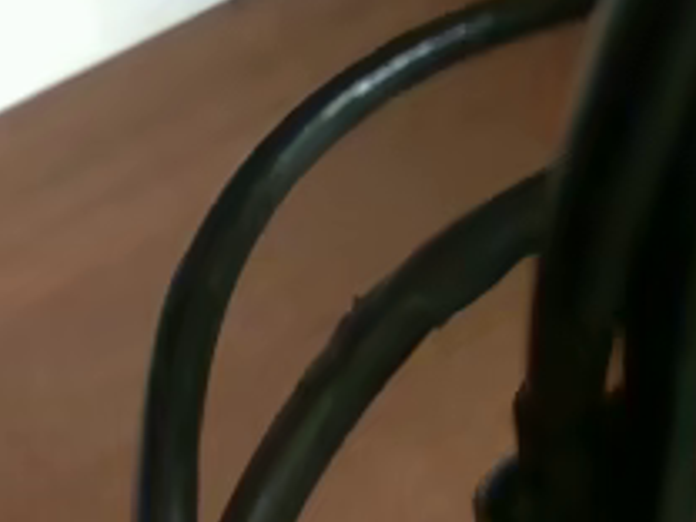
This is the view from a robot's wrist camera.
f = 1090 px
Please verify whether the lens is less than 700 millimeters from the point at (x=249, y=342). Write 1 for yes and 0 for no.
1
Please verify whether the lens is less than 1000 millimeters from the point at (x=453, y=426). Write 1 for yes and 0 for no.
1
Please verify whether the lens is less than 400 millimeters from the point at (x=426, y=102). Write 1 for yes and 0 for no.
0
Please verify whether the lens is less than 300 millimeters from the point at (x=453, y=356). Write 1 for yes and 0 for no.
0
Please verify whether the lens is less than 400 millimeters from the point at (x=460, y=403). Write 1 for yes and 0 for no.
0
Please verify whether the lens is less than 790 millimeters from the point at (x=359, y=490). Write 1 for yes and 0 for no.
1
